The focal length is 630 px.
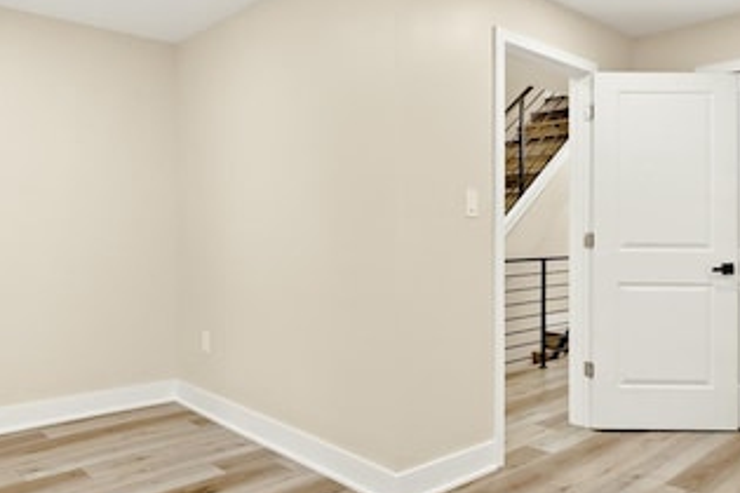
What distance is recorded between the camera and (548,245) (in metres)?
6.36

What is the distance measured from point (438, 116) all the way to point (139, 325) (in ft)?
8.48

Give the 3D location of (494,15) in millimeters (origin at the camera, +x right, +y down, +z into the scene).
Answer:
(623, -1151, 3058)

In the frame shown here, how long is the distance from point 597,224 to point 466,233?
1.14m

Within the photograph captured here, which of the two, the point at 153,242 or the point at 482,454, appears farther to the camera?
the point at 153,242

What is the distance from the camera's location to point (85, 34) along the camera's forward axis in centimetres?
398

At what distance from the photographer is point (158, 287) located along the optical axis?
4.33 metres

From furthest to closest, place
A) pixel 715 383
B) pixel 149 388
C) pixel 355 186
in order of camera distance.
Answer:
pixel 149 388
pixel 715 383
pixel 355 186

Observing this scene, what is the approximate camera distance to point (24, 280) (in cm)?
378

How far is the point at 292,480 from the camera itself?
293 cm

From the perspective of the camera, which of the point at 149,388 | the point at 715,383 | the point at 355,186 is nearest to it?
the point at 355,186

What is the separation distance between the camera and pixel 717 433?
11.5 ft

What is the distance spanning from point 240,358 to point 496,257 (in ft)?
5.32

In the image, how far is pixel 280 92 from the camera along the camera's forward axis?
3.36m

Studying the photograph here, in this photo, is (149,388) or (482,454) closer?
(482,454)

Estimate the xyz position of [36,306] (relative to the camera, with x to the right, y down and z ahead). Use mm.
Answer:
(-1977, 352, 3828)

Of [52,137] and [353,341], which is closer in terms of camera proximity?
[353,341]

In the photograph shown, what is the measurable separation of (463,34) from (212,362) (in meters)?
2.47

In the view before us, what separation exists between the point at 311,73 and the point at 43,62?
1813 mm

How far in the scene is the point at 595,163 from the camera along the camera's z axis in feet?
11.9

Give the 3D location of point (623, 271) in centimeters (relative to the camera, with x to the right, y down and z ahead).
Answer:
(148, 14, 359)

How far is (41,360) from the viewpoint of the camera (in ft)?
12.6

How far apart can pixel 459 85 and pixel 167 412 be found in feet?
8.97
